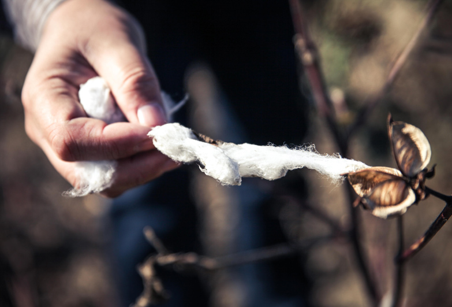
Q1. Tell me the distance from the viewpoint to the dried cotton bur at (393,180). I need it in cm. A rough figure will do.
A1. about 19 centimetres

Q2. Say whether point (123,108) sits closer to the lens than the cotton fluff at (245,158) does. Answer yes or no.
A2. no

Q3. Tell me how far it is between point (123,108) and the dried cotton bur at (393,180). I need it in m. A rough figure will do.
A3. about 0.20 metres

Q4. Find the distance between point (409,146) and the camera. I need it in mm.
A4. about 195 millimetres

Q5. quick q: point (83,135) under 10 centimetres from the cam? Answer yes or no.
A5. no

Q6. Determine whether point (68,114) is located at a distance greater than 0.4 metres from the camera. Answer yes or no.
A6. no

